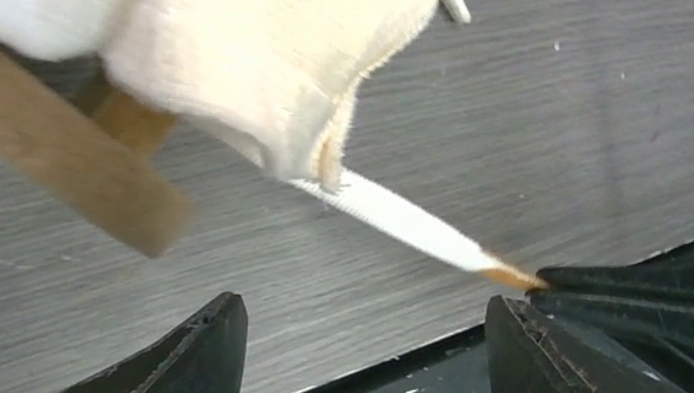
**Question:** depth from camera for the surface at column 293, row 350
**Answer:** Roughly 270 millimetres

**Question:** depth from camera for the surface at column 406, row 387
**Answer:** Roughly 294 millimetres

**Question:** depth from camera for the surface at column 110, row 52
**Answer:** Roughly 85 millimetres

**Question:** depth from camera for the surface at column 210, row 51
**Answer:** Roughly 87 millimetres

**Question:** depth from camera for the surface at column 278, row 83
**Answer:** Roughly 97 millimetres

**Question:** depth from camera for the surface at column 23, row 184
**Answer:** Roughly 225 millimetres

